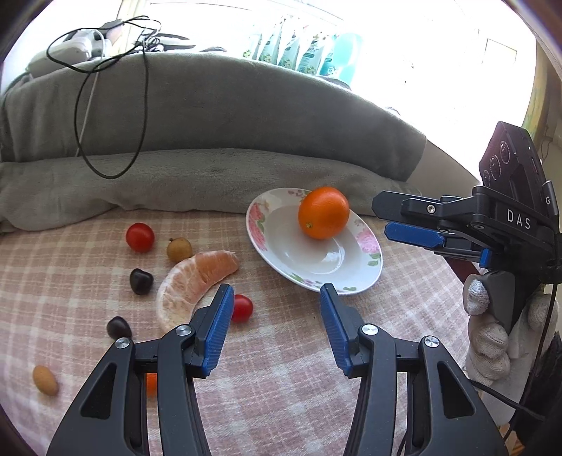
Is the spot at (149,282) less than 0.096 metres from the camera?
No

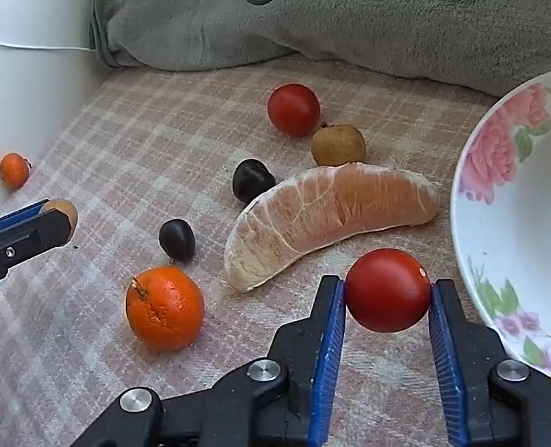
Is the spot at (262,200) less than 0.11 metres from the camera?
No

